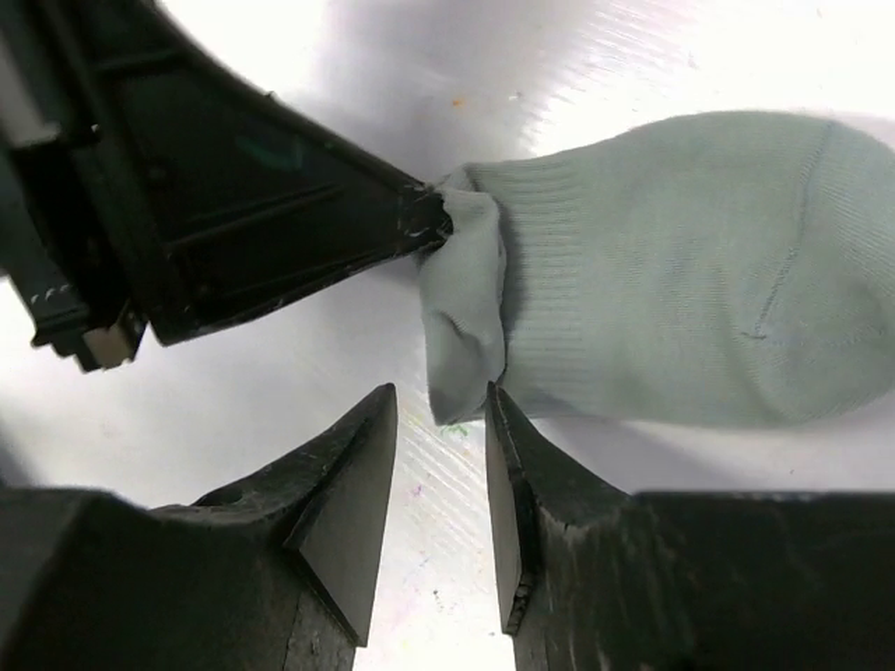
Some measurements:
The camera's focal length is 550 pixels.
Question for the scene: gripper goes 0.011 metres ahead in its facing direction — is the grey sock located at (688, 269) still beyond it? yes
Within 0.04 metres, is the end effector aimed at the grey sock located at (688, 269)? no
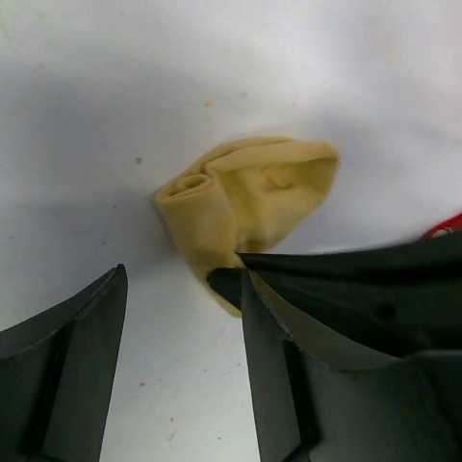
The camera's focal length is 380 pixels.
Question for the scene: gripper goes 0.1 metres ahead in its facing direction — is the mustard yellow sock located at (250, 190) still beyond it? no
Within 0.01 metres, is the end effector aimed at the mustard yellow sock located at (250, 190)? no
